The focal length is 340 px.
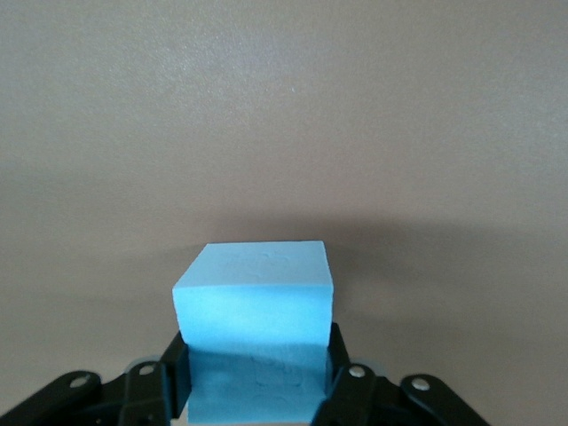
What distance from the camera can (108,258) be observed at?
0.19m

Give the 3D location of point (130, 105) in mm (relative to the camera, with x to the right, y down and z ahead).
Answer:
(-78, -55, 172)

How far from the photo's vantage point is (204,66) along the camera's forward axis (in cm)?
16.8

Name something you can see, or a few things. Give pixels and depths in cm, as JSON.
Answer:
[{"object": "small matte light sky-blue cube", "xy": [255, 315], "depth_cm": 13.1}]

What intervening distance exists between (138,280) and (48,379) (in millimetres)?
84

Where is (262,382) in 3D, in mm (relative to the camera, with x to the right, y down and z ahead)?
(-10, 67, 137)

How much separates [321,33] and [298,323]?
0.14 meters

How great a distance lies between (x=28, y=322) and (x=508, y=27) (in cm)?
29.6

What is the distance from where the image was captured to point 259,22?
0.541 feet

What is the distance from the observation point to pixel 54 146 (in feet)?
0.58

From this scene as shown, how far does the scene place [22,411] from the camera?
9.5cm

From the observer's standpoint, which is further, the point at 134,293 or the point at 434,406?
the point at 134,293

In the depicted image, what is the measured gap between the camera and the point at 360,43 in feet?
0.55

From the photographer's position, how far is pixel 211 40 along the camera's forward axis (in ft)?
0.55

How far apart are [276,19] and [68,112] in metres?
0.11

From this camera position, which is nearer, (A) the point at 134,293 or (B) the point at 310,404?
(B) the point at 310,404

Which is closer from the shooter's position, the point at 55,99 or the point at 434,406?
the point at 434,406

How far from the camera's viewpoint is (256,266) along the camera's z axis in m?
0.15
